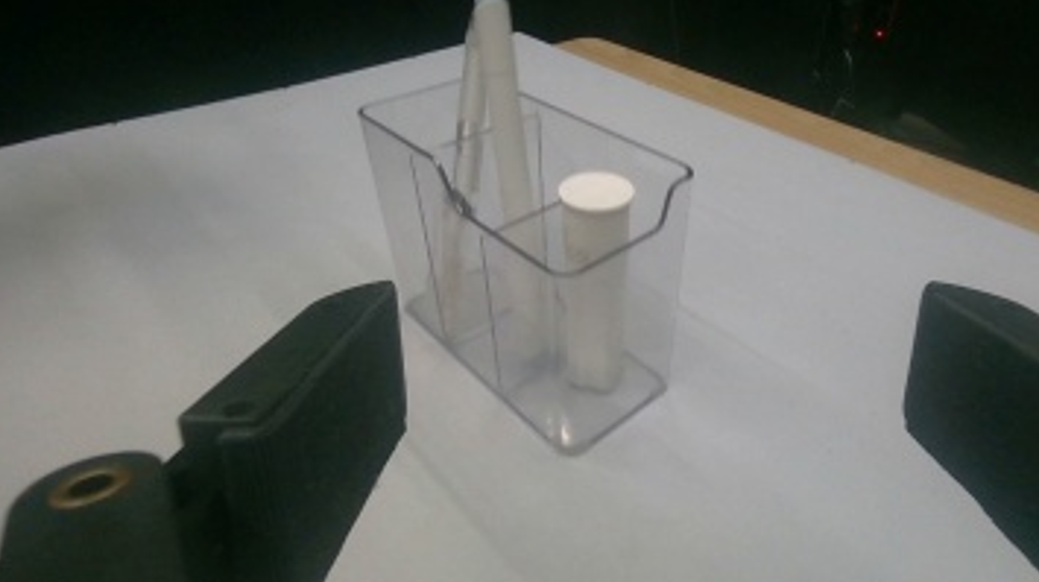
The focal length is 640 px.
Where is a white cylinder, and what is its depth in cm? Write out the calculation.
Location: (595, 194)
Edge pixels: (597, 174), (597, 387)
Apparent span = 387 - 174 = 213 px
Real span ≈ 7.6 cm
Depth = focal length · real span / apparent span = 640 · 7.6 / 213 = 22.8 cm
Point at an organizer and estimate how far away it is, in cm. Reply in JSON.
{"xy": [539, 311], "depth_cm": 20.7}
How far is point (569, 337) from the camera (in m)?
0.205
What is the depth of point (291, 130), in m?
0.480
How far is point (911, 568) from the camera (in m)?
0.208
